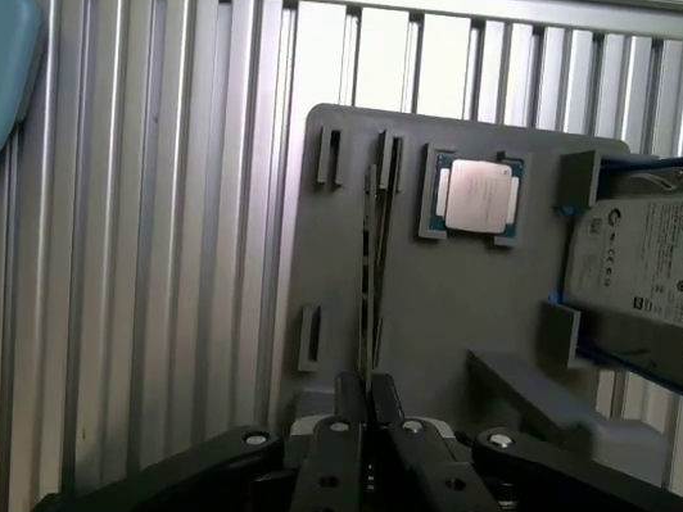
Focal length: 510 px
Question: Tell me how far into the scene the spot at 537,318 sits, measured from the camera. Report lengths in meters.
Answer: Roughly 0.329 m.

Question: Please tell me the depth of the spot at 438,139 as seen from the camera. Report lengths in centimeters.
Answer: Maybe 31.4 cm.

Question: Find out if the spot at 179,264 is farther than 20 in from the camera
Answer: No

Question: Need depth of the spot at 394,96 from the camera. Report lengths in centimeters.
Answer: The camera is 31.7 cm from the spot at 394,96.

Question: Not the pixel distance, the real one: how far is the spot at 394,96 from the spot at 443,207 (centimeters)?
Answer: I'd say 7.7 cm.

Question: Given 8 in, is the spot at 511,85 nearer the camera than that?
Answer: No

